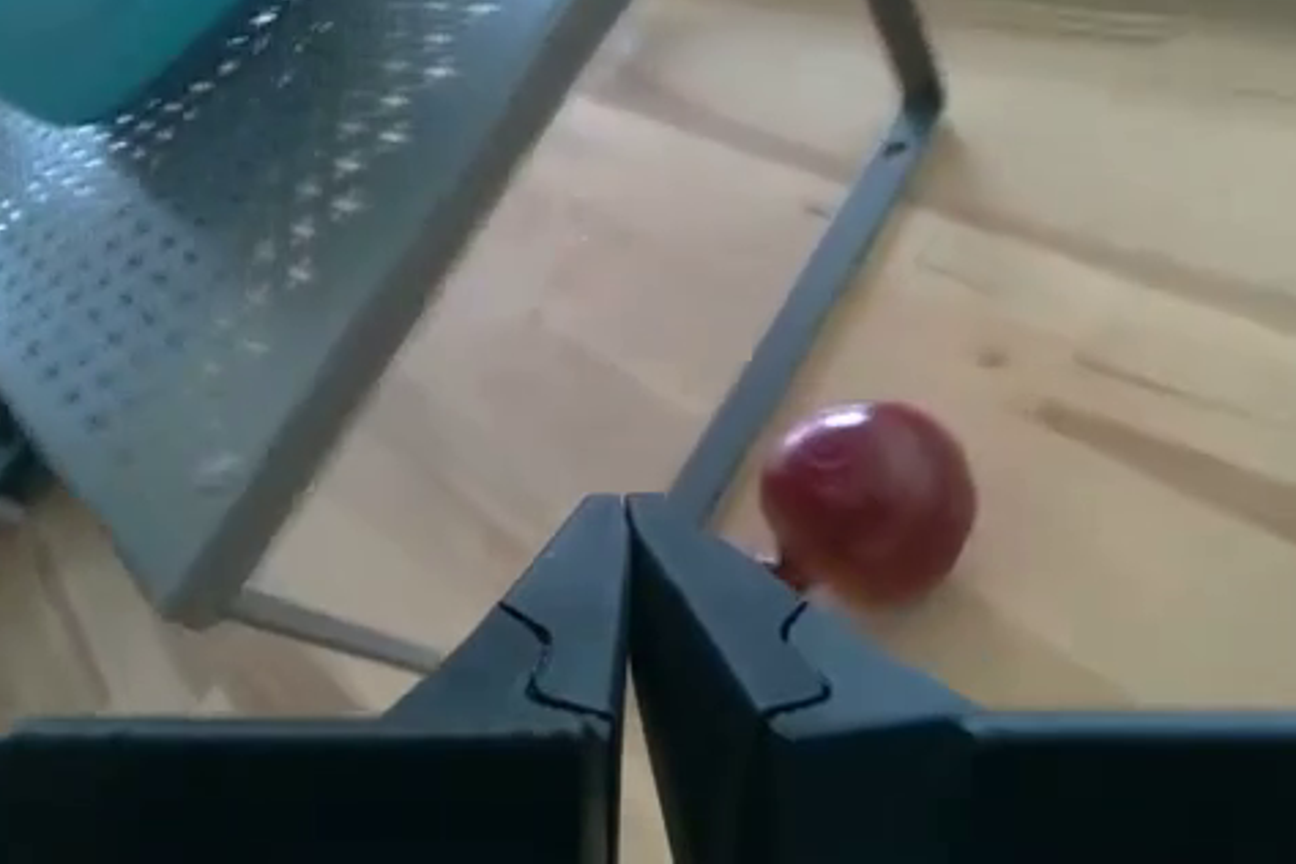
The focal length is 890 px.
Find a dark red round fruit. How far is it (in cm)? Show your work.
Location: (865, 493)
Edges: (764, 503), (974, 503)
Apparent size = 974 − 764 = 210 px
Physical size ≈ 4.5 cm
Depth = focal length × physical size / apparent size = 890 × 4.5 / 210 = 19.1 cm
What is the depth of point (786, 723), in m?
0.06
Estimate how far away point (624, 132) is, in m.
0.35
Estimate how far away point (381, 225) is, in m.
0.16
